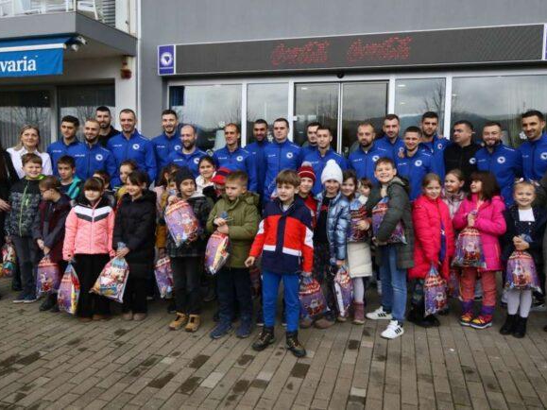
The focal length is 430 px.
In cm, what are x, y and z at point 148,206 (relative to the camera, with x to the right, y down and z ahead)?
(-122, 1, 431)

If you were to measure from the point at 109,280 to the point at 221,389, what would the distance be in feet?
5.78

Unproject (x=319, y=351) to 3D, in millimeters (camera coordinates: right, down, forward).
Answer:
(390, 1233, 3633)

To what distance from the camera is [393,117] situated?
5115 millimetres

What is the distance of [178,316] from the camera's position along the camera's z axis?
426 cm

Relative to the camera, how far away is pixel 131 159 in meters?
5.51

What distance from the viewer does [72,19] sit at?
22.4 ft

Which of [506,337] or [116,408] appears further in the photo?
[506,337]

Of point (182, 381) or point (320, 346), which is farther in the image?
point (320, 346)

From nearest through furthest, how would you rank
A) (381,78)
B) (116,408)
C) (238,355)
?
(116,408)
(238,355)
(381,78)

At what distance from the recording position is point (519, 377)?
318 cm

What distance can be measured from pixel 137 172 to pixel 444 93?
16.6 ft

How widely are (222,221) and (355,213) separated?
1.25 m

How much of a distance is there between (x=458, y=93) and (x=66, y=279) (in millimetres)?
6148

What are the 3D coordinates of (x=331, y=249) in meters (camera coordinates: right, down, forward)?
(0.56, 0.43, 4.16)

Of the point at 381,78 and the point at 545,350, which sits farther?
the point at 381,78

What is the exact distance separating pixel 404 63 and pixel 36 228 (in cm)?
559

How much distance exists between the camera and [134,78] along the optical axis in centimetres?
820

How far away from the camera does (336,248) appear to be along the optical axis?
4064 millimetres

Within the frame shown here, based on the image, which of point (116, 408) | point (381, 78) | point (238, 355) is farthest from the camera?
point (381, 78)

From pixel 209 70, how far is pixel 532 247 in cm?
587

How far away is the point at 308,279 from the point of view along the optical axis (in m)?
4.06

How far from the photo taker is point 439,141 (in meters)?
5.26
